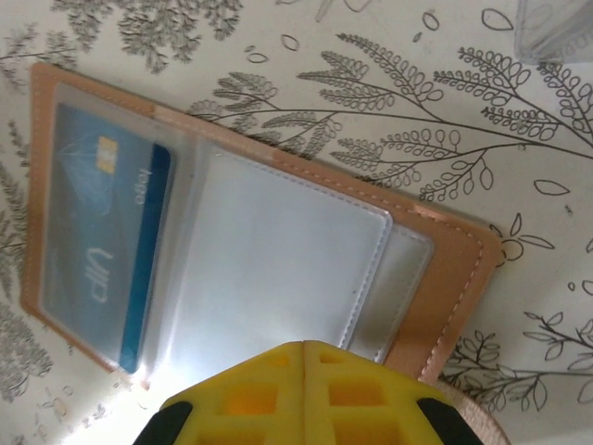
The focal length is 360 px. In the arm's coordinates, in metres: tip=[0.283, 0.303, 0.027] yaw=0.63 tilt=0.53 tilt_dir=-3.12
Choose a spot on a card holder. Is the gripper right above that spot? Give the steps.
Card holder: pixel (278, 269)
Spot straight below the gripper: (322, 338)
Offset right in the picture: about -0.013 m
Offset up in the picture: about 0.019 m
Picture right, in the arm's axes = (cos(yaw), sin(yaw)) = (cos(0.63), sin(0.63)) = (0.808, 0.589)
Picture up, in the arm's axes = (-sin(yaw), cos(yaw)) = (-0.589, 0.808)
Move = offset right * picture right + offset up * picture up = -0.013 * (0.808, 0.589) + 0.019 * (-0.589, 0.808) = (-0.022, 0.008) m
Goal = tip + move = (0.283, 0.303) + (-0.022, 0.008) = (0.261, 0.311) m
Distance to move = sqrt((-0.022)^2 + 0.008^2) = 0.023 m
Lined up (within 0.02 m)? 0.023 >= 0.02, so no
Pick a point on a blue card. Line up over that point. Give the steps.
Blue card: pixel (102, 241)
Spot straight below the gripper: (322, 338)
Offset right in the picture: about -0.089 m
Offset up in the picture: about 0.023 m
Picture right, in the arm's axes = (cos(yaw), sin(yaw)) = (cos(0.63), sin(0.63)) = (0.808, 0.589)
Picture up, in the arm's axes = (-sin(yaw), cos(yaw)) = (-0.589, 0.808)
Move = offset right * picture right + offset up * picture up = -0.089 * (0.808, 0.589) + 0.023 * (-0.589, 0.808) = (-0.085, -0.034) m
Goal = tip + move = (0.283, 0.303) + (-0.085, -0.034) = (0.198, 0.269) m
Distance to move = sqrt((-0.085)^2 + (-0.034)^2) = 0.092 m
Lined up before the move (within 0.02 m)? 0.092 >= 0.02, so no
